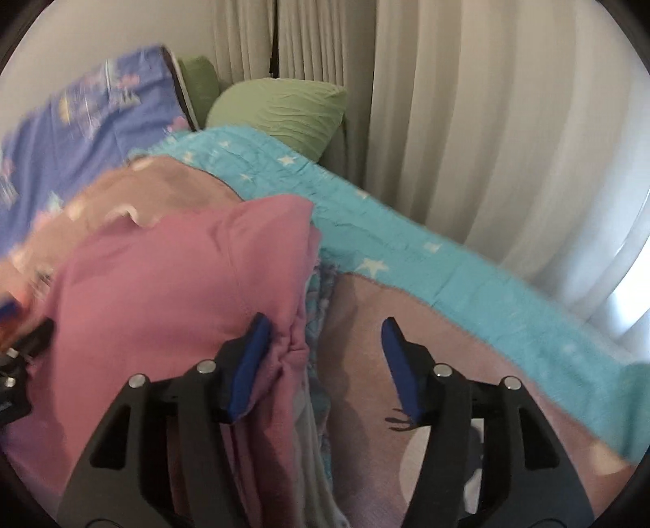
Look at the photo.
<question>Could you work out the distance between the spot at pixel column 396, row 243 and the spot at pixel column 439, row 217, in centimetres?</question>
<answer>about 48.8 cm</answer>
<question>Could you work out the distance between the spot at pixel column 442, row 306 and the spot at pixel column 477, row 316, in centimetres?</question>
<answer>about 3.0 cm</answer>
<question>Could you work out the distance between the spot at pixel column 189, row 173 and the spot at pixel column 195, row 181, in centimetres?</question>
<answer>about 3.7 cm</answer>
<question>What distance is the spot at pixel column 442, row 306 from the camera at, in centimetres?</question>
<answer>about 15.6 cm</answer>
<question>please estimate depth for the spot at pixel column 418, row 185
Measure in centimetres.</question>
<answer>about 62.2 cm</answer>
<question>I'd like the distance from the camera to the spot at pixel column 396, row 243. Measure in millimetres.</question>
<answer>about 208 mm</answer>
